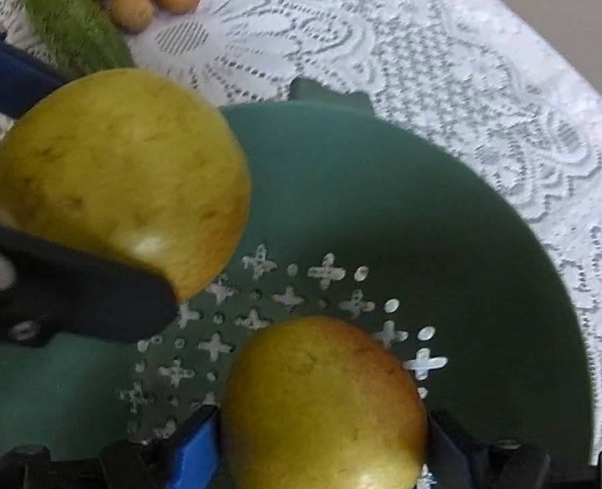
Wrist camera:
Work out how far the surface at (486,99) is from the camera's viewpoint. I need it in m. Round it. Around 0.33 meters
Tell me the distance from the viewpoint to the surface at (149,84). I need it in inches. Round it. Around 4 inches
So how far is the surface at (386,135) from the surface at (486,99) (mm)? Around 190 millimeters
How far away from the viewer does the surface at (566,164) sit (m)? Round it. Around 0.32 meters
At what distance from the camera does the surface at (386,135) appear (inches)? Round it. Around 7 inches
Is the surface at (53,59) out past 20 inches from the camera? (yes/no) No
